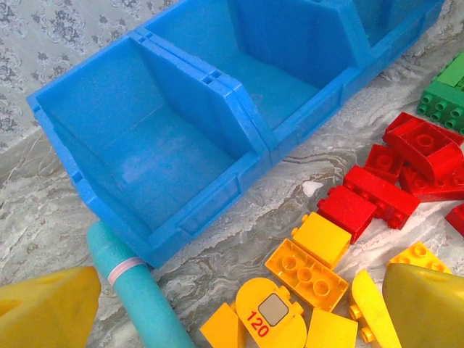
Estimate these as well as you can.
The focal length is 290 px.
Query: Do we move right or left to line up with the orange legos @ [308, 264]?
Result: Right for the orange legos @ [308, 264].
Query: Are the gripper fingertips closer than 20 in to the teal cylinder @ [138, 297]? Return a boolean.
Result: true
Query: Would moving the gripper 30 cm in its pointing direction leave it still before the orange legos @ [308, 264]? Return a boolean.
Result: false
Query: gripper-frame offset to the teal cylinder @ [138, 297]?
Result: It's 3.4 in left, 5.1 in down and 4.2 in forward.
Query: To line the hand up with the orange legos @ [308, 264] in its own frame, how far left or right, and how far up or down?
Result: The alignment correction needed for the orange legos @ [308, 264] in the end effector's frame is 2.4 in right and 4.2 in down.
